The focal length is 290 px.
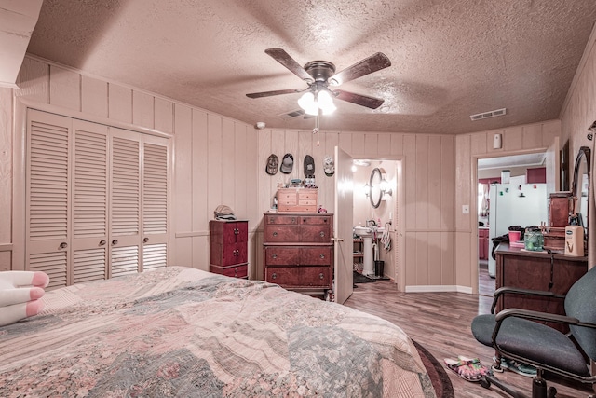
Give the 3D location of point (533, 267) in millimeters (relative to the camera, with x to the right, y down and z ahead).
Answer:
(1918, 555, 2359)

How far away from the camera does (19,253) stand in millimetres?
2148

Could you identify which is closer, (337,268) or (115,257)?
(115,257)

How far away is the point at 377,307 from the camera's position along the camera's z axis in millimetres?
3707

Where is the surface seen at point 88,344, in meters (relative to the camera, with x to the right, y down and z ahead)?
(-0.73, 0.50, 1.00)

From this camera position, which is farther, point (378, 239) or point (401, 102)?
point (378, 239)

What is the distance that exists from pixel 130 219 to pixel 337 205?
2195 mm

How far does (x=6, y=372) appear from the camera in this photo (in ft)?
2.69

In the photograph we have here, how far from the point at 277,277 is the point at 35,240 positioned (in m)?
2.36

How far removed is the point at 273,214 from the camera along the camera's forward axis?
373 centimetres

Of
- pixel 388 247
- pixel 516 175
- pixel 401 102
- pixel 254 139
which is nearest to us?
pixel 401 102

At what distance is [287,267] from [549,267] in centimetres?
257

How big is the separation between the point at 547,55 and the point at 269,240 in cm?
317

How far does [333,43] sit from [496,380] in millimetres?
2647

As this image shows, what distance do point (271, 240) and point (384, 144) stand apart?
7.56 feet

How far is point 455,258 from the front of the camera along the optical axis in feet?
14.7

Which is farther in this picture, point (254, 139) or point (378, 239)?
point (378, 239)

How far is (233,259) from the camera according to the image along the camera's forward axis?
3428 millimetres

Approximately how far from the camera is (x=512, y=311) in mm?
1631

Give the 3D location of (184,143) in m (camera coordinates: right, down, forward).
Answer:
(-1.30, -0.64, 3.33)

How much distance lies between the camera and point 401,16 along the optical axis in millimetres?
1782

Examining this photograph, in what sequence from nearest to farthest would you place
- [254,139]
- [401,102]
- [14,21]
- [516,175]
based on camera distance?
[14,21] → [401,102] → [254,139] → [516,175]

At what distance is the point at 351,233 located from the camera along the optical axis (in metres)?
4.17
